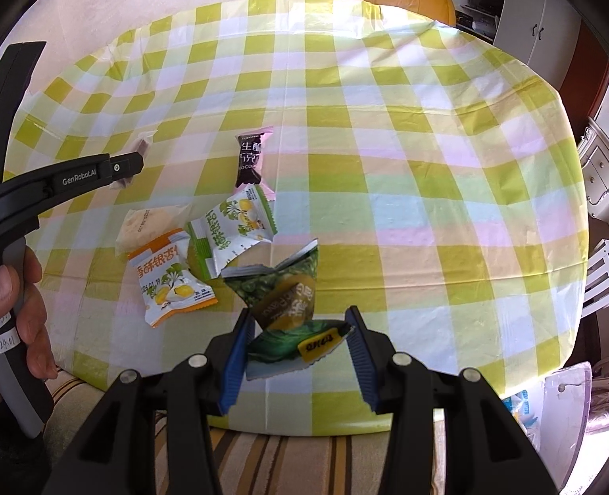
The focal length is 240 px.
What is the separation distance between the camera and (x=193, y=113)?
30.3cm

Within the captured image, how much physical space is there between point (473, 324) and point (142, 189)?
0.36 m

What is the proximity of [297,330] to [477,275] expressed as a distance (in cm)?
18.3

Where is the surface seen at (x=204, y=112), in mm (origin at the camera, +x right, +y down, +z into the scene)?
(-148, -203, 302)

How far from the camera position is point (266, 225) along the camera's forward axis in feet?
0.57

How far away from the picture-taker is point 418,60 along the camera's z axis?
0.30 metres

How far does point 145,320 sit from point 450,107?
1.505ft

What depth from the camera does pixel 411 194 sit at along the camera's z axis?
8.83 inches

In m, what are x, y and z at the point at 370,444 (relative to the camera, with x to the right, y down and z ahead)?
(0.045, 0.132, 0.121)

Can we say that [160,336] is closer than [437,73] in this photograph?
Yes

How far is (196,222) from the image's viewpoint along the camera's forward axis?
18.9cm

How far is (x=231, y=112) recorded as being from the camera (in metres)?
0.30

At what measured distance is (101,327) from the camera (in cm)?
15.4

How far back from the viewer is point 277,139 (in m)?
0.26

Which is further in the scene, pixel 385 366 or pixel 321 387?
pixel 321 387

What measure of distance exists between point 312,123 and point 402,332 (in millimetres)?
256

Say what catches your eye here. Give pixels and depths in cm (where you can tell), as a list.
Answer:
- striped cushion [302, 461]: 10.9 cm
- yellow-green checked plastic cloth [421, 171]: 24.0 cm
- dark green snack packet [290, 298]: 9.3 cm
- pale biscuit [147, 227]: 18.1 cm
- white chair [603, 271]
